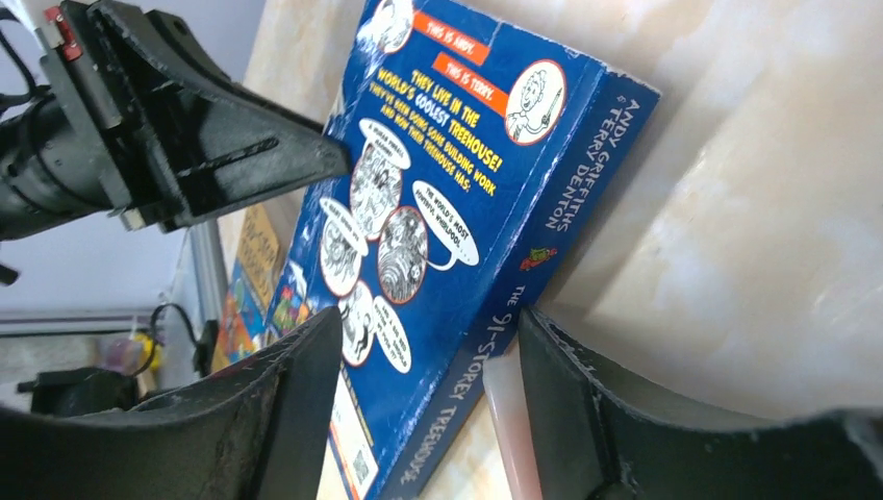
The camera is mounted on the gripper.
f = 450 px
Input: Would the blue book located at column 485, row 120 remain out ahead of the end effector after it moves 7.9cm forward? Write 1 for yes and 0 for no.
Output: 0
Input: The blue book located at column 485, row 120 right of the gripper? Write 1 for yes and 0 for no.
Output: 1
